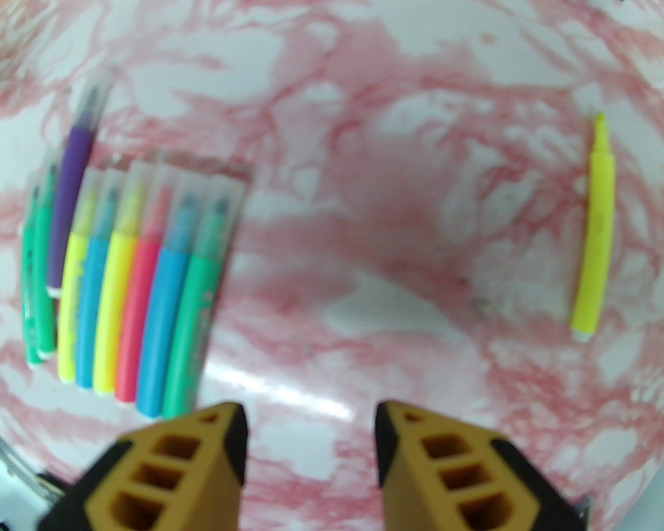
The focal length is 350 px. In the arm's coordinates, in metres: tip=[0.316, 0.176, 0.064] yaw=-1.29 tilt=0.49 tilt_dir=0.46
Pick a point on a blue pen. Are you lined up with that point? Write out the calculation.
Blue pen: at (190, 194)
Spot straight below the gripper: (329, 359)
Error right in the image ≈ -0.061 m
Error up in the image ≈ 0.075 m
Image right, in the arm's axes = (cos(yaw), sin(yaw)) = (cos(-1.29), sin(-1.29)) = (0.277, -0.961)
Image up, in the arm's axes = (-sin(yaw), cos(yaw)) = (0.961, 0.277)
Move = error right * image right + error up * image up = -0.061 * (0.277, -0.961) + 0.075 * (0.961, 0.277) = (0.055, 0.079) m
Target = tip + move = (0.316, 0.176) + (0.055, 0.079) = (0.371, 0.255) m
Distance to move = sqrt(0.055^2 + 0.079^2) = 0.096 m
Lined up (within 0.02 m)? 0.096 >= 0.02, so no
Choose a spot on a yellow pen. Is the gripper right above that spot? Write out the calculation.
Yellow pen: at (132, 201)
Spot straight below the gripper: (329, 359)
Error right in the image ≈ -0.090 m
Error up in the image ≈ 0.073 m
Image right, in the arm's axes = (cos(yaw), sin(yaw)) = (cos(-1.29), sin(-1.29)) = (0.277, -0.961)
Image up, in the arm's axes = (-sin(yaw), cos(yaw)) = (0.961, 0.277)
Move = error right * image right + error up * image up = -0.090 * (0.277, -0.961) + 0.073 * (0.961, 0.277) = (0.045, 0.107) m
Target = tip + move = (0.316, 0.176) + (0.045, 0.107) = (0.361, 0.283) m
Distance to move = sqrt(0.045^2 + 0.107^2) = 0.116 m
Lined up (within 0.02 m)? 0.116 >= 0.02, so no
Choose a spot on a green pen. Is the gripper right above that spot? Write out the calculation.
Green pen: at (44, 307)
Spot straight below the gripper: (329, 359)
Error right in the image ≈ -0.172 m
Error up in the image ≈ 0.015 m
Image right, in the arm's axes = (cos(yaw), sin(yaw)) = (cos(-1.29), sin(-1.29)) = (0.277, -0.961)
Image up, in the arm's axes = (-sin(yaw), cos(yaw)) = (0.961, 0.277)
Move = error right * image right + error up * image up = -0.172 * (0.277, -0.961) + 0.015 * (0.961, 0.277) = (-0.033, 0.169) m
Target = tip + move = (0.316, 0.176) + (-0.033, 0.169) = (0.283, 0.345) m
Distance to move = sqrt((-0.033)^2 + 0.169^2) = 0.172 m
Lined up (within 0.02 m)? 0.172 >= 0.02, so no
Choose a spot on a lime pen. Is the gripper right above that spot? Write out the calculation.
Lime pen: at (224, 196)
Spot straight below the gripper: (329, 359)
Error right in the image ≈ -0.044 m
Error up in the image ≈ 0.073 m
Image right, in the arm's axes = (cos(yaw), sin(yaw)) = (cos(-1.29), sin(-1.29)) = (0.277, -0.961)
Image up, in the arm's axes = (-sin(yaw), cos(yaw)) = (0.961, 0.277)
Move = error right * image right + error up * image up = -0.044 * (0.277, -0.961) + 0.073 * (0.961, 0.277) = (0.058, 0.063) m
Target = tip + move = (0.316, 0.176) + (0.058, 0.063) = (0.374, 0.239) m
Distance to move = sqrt(0.058^2 + 0.063^2) = 0.086 m
Lined up (within 0.02 m)? 0.086 >= 0.02, so no
